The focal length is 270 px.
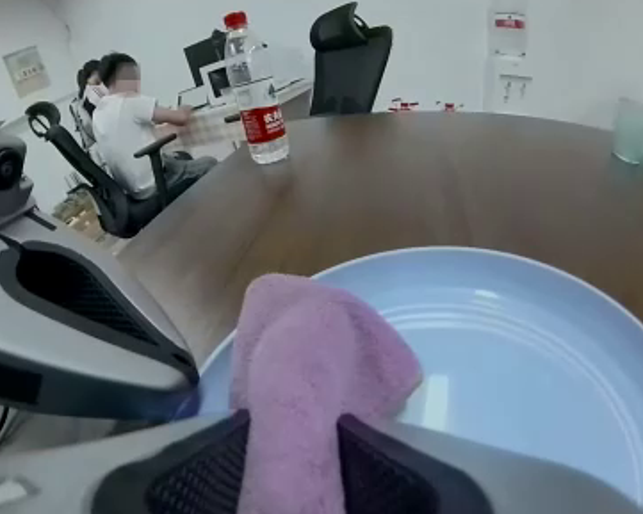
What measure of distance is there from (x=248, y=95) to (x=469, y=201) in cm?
33.1

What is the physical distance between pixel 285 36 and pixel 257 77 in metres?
2.336

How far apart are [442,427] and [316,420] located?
0.066m

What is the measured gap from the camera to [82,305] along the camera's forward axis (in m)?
0.093

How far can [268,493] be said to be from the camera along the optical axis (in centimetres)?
7.4

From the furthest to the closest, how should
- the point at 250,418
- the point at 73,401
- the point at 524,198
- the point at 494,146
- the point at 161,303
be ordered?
the point at 494,146 → the point at 524,198 → the point at 161,303 → the point at 250,418 → the point at 73,401

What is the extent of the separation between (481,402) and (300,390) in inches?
3.64

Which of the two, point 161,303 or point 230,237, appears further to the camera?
point 230,237

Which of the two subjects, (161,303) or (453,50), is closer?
(161,303)

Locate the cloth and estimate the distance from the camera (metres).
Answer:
[309,385], 0.096 metres

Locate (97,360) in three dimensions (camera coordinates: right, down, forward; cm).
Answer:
(-7.3, 3.3, 6.6)

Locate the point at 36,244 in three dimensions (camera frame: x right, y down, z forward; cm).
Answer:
(-12.2, -0.8, 8.0)

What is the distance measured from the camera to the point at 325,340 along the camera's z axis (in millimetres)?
107

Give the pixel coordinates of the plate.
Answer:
(567,365)

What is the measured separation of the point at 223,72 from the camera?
1.461 metres

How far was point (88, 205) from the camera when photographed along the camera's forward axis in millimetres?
2686

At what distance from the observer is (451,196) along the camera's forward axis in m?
0.276

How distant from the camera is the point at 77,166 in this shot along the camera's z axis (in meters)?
1.141

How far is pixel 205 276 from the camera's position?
226 mm
